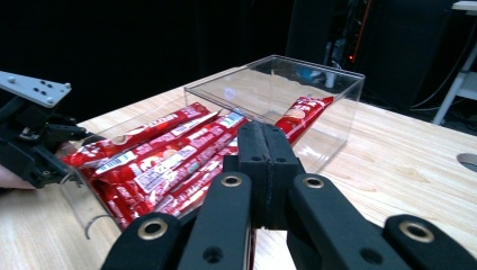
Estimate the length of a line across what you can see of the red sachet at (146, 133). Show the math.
Physical size: about 14.1 cm
Edge pixels: (69, 164), (207, 110)
Apparent size = sqrt((207 - 69)^2 + (164 - 110)^2) = 148 px
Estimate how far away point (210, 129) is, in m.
0.231
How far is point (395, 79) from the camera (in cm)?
153.4
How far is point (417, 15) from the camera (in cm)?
137.7
